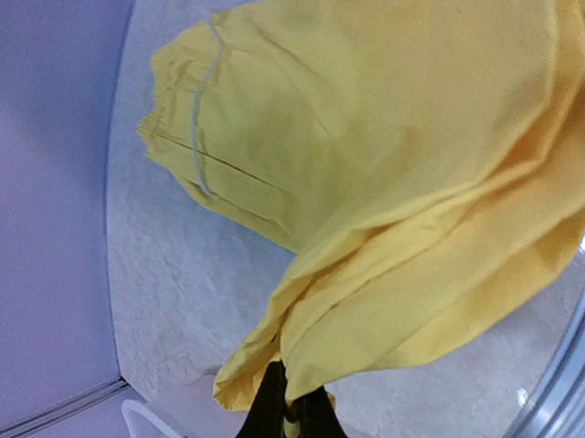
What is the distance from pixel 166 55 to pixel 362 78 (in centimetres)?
26.0

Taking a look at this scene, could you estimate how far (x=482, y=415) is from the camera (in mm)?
235

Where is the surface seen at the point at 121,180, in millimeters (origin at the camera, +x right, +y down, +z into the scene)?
(-298, -60, 492)

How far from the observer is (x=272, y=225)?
312 mm

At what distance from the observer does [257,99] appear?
0.299 metres

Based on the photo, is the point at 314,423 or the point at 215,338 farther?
the point at 215,338

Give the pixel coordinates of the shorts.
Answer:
(383,210)

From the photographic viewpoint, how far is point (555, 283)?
0.198m

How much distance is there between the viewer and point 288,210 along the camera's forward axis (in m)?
0.300

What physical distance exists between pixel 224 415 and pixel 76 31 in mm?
660

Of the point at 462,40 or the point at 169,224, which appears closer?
the point at 462,40

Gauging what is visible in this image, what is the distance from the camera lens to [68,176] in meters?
0.481

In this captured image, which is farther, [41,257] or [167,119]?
[41,257]

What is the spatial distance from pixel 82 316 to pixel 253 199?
1.787ft

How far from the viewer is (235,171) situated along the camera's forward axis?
1.051ft

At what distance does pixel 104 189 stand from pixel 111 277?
18.0 centimetres

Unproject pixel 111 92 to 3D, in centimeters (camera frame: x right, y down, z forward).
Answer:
(-35.2, -24.1, 51.5)

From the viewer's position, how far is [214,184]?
1.103 feet
